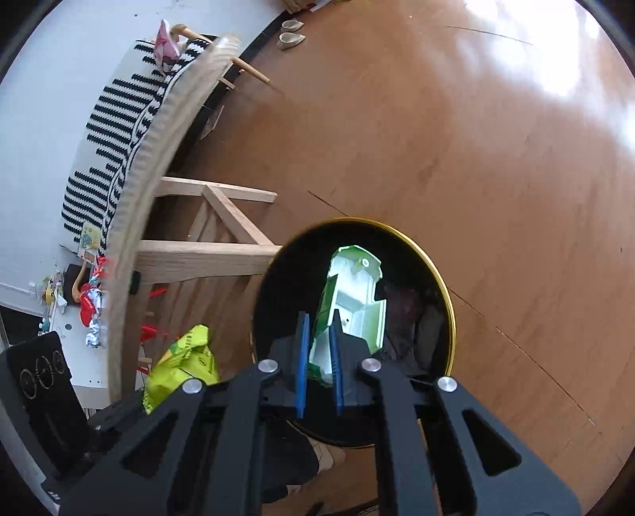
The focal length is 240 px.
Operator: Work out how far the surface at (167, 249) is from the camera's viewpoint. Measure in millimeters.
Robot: approximately 249 millimeters
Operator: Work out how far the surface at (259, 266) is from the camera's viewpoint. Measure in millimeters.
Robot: approximately 371 millimeters
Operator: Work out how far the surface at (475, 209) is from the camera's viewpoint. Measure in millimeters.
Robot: approximately 408 millimeters
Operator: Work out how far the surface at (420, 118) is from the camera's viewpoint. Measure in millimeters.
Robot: approximately 511 millimeters
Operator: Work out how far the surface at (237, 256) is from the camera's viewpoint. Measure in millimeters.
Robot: approximately 335 millimeters
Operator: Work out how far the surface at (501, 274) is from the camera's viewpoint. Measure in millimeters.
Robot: approximately 358 millimeters
